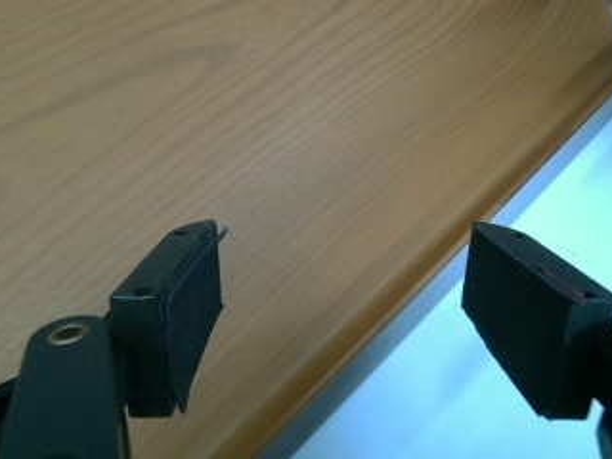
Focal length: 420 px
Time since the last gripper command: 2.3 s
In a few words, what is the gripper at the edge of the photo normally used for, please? Grasping and holding objects
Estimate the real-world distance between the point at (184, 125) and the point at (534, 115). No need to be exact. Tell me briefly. Estimated: 141mm.
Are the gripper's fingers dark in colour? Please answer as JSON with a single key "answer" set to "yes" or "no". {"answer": "yes"}
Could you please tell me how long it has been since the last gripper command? It has been 2.3 s since the last gripper command.
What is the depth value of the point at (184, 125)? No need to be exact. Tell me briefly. Somewhere near 155mm.
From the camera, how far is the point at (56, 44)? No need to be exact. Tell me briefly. I'd estimate 164mm.
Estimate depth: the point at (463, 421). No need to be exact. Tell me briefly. That's 125mm.
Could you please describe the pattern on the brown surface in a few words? Wood grain lines
